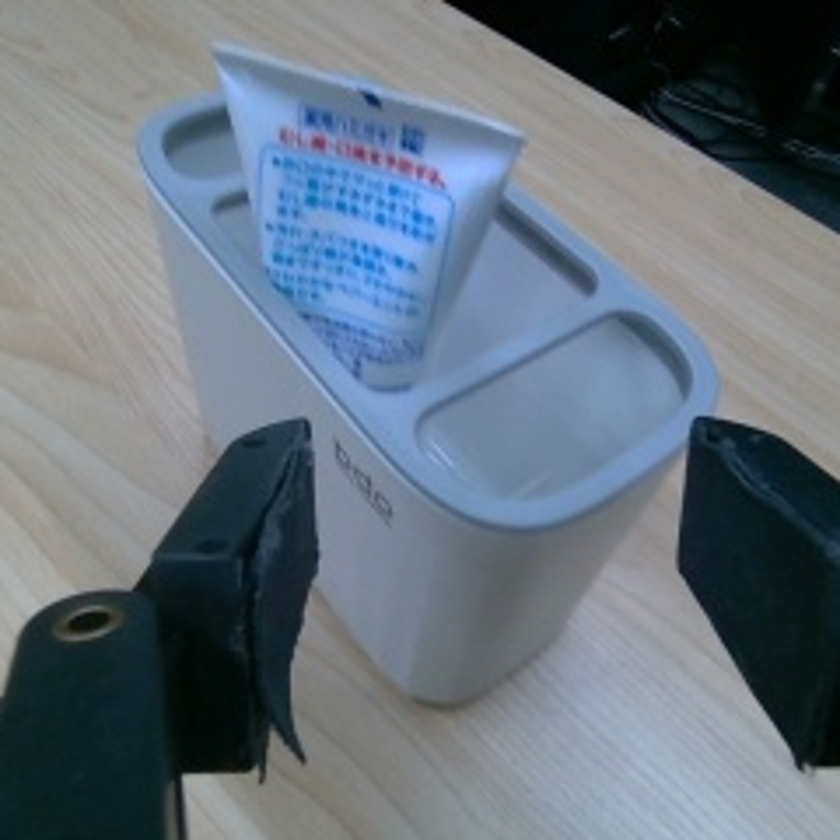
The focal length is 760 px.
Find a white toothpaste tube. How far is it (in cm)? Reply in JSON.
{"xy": [379, 166], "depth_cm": 14.3}
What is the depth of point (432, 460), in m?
0.141
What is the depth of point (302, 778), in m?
0.207
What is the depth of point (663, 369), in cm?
17.4
